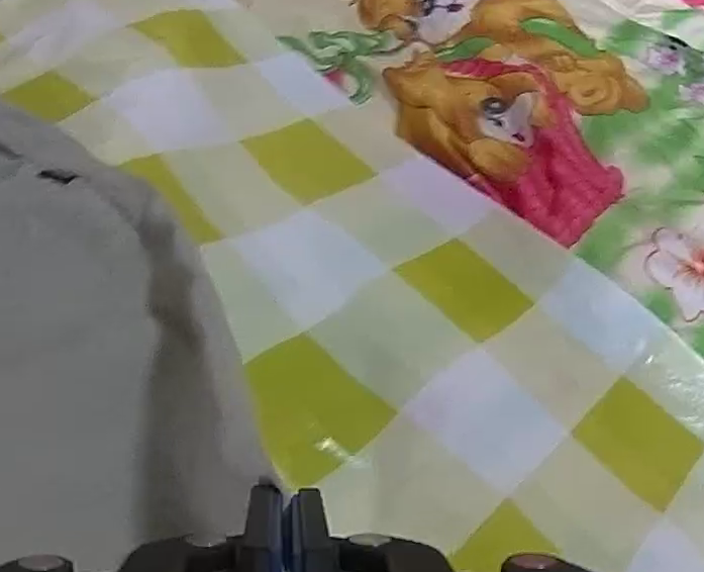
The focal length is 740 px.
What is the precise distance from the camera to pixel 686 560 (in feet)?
0.895

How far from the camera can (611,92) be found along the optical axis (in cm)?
48.2

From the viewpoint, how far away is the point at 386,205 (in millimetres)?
379

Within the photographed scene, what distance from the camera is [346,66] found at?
0.480 metres

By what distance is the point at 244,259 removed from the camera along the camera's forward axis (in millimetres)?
326

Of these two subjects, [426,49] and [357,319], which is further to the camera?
[426,49]

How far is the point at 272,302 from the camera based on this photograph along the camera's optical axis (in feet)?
1.037

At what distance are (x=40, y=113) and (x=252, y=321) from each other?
0.161 meters

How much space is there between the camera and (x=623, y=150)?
447 mm

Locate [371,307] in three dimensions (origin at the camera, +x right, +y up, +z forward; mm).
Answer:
(8, -9, 327)

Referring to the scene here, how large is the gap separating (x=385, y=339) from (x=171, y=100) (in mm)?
167

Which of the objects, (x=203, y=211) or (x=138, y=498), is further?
(x=203, y=211)

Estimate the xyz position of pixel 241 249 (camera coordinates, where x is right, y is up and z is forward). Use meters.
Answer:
(-0.048, 0.016, 0.330)

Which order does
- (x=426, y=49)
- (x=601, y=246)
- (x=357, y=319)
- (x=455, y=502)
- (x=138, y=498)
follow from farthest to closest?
(x=426, y=49) → (x=601, y=246) → (x=357, y=319) → (x=455, y=502) → (x=138, y=498)

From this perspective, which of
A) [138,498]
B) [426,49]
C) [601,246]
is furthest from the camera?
[426,49]

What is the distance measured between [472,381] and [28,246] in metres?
0.188

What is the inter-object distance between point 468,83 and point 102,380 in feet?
1.046

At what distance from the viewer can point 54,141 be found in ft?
1.027

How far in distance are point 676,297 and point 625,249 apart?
0.123 ft

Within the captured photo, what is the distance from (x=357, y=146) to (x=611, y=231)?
0.480 feet

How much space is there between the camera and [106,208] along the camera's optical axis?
0.290 metres

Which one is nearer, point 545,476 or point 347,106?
point 545,476

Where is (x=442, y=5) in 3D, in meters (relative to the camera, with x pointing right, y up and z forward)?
(0.071, 0.212, 0.541)
